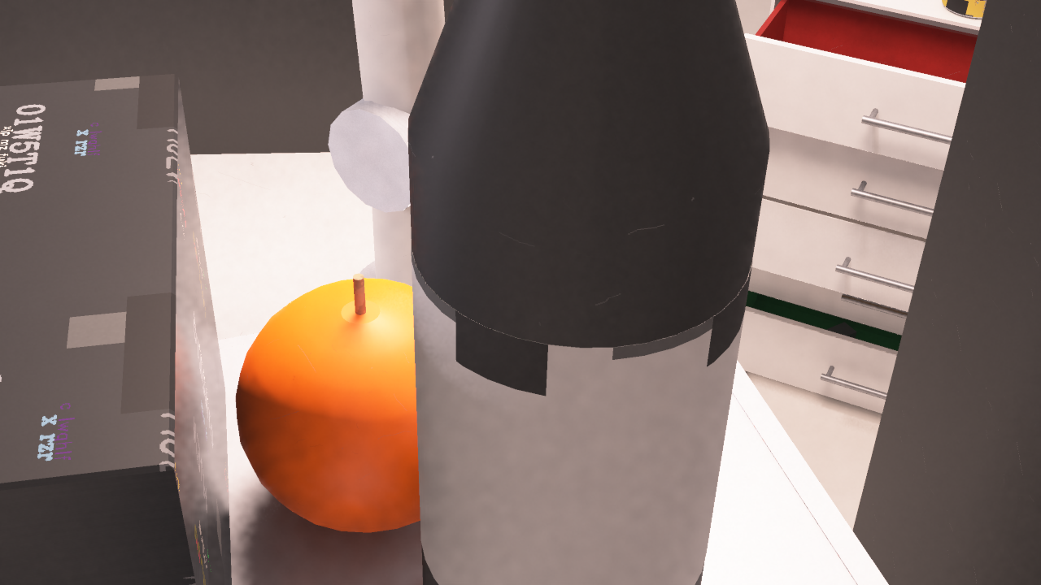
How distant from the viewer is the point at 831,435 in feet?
7.24

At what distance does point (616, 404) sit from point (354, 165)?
23.50 inches

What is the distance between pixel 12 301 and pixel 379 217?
1.929 feet

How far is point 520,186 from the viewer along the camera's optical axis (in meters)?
0.20

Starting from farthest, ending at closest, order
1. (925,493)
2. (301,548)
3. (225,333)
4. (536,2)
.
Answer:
(925,493), (225,333), (301,548), (536,2)

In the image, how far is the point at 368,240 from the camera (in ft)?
3.23

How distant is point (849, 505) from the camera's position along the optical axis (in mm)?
2084

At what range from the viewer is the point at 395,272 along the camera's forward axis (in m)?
0.85

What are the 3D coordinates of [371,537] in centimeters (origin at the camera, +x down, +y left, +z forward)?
(6.1, 3.7, 33.5)

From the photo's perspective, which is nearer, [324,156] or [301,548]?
[301,548]

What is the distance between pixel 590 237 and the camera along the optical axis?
20.2 centimetres

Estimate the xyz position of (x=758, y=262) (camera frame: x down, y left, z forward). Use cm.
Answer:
(-4.7, -36.6, 208.6)

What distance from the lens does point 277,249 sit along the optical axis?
974mm

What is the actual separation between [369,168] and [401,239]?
0.185ft

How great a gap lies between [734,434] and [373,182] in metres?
0.47

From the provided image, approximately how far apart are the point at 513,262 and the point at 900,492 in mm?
1146

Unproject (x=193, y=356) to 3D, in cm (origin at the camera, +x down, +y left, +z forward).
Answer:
(1.3, 6.7, 27.7)

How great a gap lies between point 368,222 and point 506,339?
2.610 feet

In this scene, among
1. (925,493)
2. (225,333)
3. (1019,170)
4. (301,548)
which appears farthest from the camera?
(925,493)

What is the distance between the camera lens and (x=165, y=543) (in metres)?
0.22

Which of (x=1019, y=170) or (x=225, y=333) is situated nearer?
(x=225, y=333)

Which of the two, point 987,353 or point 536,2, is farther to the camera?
point 987,353

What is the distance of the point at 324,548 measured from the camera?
1.088 feet
